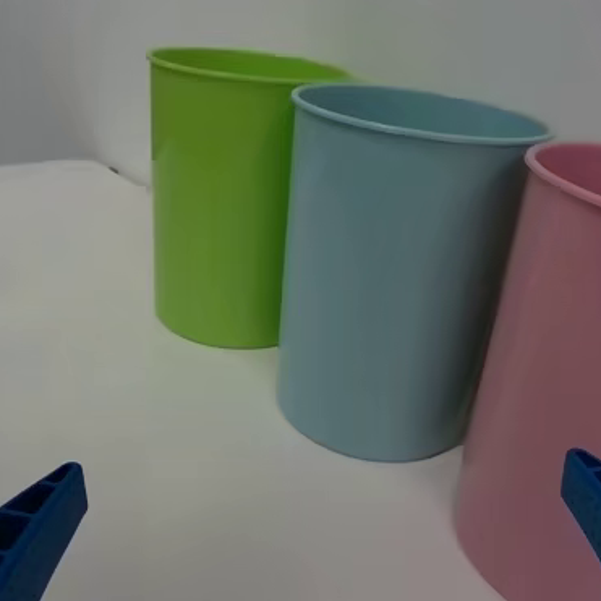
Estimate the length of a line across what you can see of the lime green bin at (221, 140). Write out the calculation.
Real size ≈ 26.6 cm
Edges: (217, 345), (250, 52)
Size in pixels = √((250 − 217)² + (345 − 52)²) = 295 px
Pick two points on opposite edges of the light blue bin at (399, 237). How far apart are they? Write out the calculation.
Real size ≈ 26.5 cm
Edges: (378, 458), (423, 93)
Size in pixels = √((423 − 378)² + (458 − 93)²) = 368 px
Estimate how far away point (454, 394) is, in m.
0.418
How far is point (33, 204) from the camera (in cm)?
78.1
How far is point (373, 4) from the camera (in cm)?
52.9
